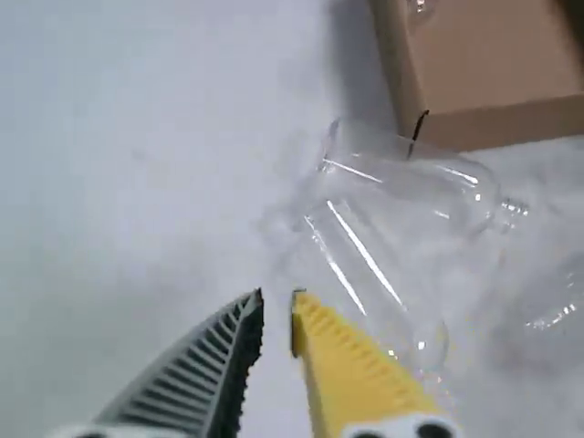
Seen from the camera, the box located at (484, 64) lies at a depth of 27.9 centimeters.
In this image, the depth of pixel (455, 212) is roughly 24.7 centimeters.
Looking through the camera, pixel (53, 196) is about 27.5 centimeters away.
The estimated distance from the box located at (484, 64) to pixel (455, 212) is 11.0 centimeters.
